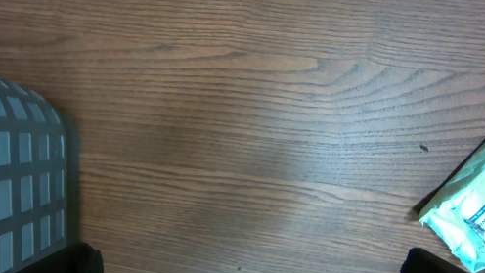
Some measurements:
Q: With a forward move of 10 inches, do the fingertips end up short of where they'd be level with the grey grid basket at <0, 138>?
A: No.
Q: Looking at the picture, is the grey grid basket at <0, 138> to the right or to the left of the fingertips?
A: left
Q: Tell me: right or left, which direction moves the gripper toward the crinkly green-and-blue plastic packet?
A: right
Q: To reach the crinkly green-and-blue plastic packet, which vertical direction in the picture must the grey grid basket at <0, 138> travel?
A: down
